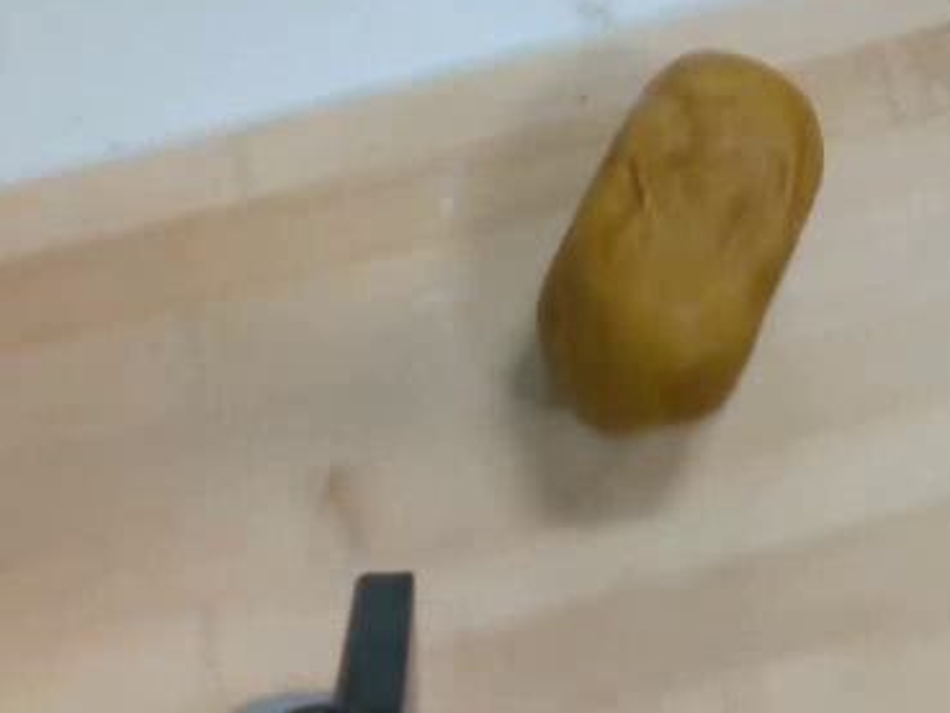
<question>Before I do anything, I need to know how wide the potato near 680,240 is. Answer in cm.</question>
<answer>4.6 cm</answer>
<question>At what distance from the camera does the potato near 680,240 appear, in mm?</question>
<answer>341 mm</answer>
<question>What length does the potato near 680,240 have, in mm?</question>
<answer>91 mm</answer>
